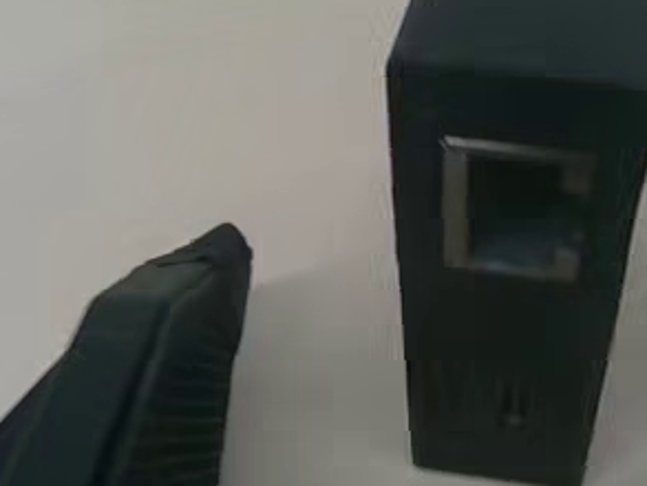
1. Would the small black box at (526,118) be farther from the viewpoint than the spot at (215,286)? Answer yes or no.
no
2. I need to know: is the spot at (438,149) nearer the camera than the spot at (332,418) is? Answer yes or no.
yes
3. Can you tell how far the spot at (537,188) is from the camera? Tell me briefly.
It's 3 in away.
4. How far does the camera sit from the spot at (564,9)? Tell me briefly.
The camera is 3 in from the spot at (564,9).
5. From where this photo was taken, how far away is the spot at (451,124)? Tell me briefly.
3 in from the camera.
